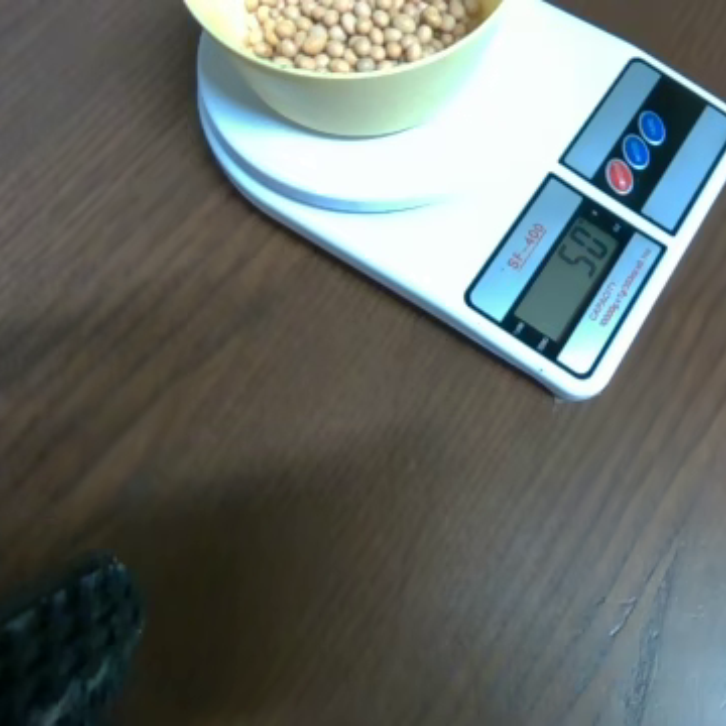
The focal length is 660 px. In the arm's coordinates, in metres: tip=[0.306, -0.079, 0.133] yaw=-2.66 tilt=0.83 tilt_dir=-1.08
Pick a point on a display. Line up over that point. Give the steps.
Display: at (577, 265)
Going straight down, the gripper lands at: (448, 610)
Error right in the image ~ 0.049 m
Error up in the image ~ 0.123 m
Image right, in the arm's axes = (cos(yaw), sin(yaw)) = (cos(-2.66), sin(-2.66)) = (-0.886, -0.463)
Image up, in the arm's axes = (-sin(yaw), cos(yaw)) = (0.463, -0.886)
Move = error right * image right + error up * image up = 0.049 * (-0.886, -0.463) + 0.123 * (0.463, -0.886) = (0.014, -0.132) m
New position = tip + move = (0.306, -0.079) + (0.014, -0.132) = (0.320, -0.211) m
Distance to move = sqrt(0.014**2 + (-0.132)**2) = 0.133 m
Lined up to begin with (within 0.02 m)? 0.133 >= 0.02, so no
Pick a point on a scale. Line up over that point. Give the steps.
Scale: at (519, 210)
Going straight down, the gripper lands at: (448, 610)
Error right in the image ~ 0.026 m
Error up in the image ~ 0.145 m
Image right, in the arm's axes = (cos(yaw), sin(yaw)) = (cos(-2.66), sin(-2.66)) = (-0.886, -0.463)
Image up, in the arm's axes = (-sin(yaw), cos(yaw)) = (0.463, -0.886)
Move = error right * image right + error up * image up = 0.026 * (-0.886, -0.463) + 0.145 * (0.463, -0.886) = (0.044, -0.141) m
New position = tip + move = (0.306, -0.079) + (0.044, -0.141) = (0.350, -0.220) m
Distance to move = sqrt(0.044**2 + (-0.141)**2) = 0.148 m
Lined up to begin with (within 0.02 m)? 0.148 >= 0.02, so no
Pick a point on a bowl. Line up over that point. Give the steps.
Bowl: at (349, 103)
Going straight down, the gripper lands at: (448, 610)
Error right in the image ~ -0.034 m
Error up in the image ~ 0.155 m
Image right, in the arm's axes = (cos(yaw), sin(yaw)) = (cos(-2.66), sin(-2.66)) = (-0.886, -0.463)
Image up, in the arm's axes = (-sin(yaw), cos(yaw)) = (0.463, -0.886)
Move = error right * image right + error up * image up = -0.034 * (-0.886, -0.463) + 0.155 * (0.463, -0.886) = (0.102, -0.122) m
New position = tip + move = (0.306, -0.079) + (0.102, -0.122) = (0.408, -0.201) m
Distance to move = sqrt(0.102**2 + (-0.122)**2) = 0.159 m
Lined up to begin with (within 0.02 m)? 0.159 >= 0.02, so no
